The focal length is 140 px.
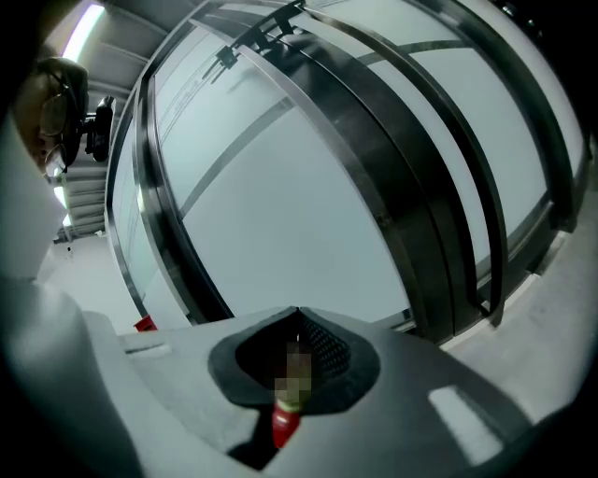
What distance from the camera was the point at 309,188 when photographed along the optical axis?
30.5cm

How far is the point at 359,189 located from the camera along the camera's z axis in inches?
8.02

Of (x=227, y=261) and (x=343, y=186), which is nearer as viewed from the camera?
(x=343, y=186)

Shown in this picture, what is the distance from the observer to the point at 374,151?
0.257 meters

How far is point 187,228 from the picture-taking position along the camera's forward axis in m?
0.463

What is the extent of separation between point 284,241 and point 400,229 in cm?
27.5

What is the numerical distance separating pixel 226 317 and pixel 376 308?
54.2 centimetres

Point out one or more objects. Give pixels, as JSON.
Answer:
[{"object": "glass wall", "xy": [280, 215]}]

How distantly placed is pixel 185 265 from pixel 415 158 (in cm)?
83.2

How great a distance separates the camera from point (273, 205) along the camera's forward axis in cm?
34.0

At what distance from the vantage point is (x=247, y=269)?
1.338 feet

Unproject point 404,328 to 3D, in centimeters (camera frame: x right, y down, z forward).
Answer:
(28.6, 25.0, 29.9)

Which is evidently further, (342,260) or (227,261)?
(227,261)

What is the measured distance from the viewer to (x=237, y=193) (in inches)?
14.26

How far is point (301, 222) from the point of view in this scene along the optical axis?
32.8 centimetres

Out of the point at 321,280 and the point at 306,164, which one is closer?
the point at 306,164

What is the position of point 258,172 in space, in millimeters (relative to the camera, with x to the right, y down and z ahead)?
(-107, -167, 332)

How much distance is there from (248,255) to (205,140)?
415 mm
